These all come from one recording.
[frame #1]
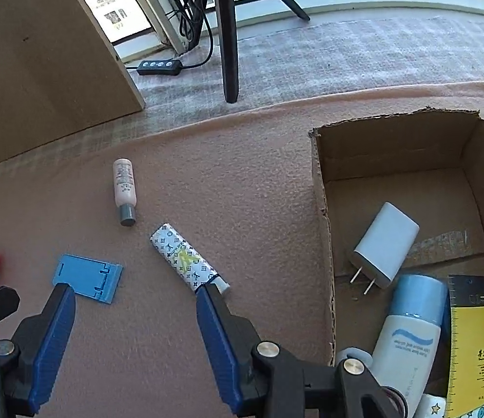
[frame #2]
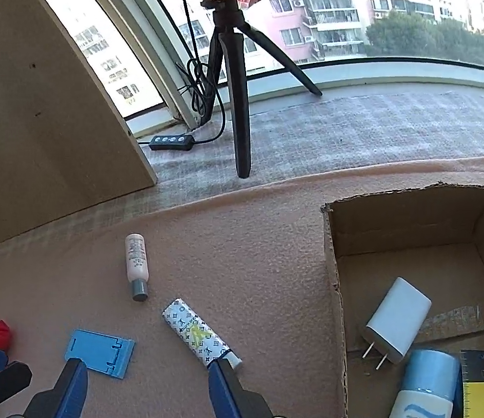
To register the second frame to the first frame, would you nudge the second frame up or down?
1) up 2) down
1)

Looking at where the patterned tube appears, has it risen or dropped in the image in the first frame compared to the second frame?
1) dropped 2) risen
2)

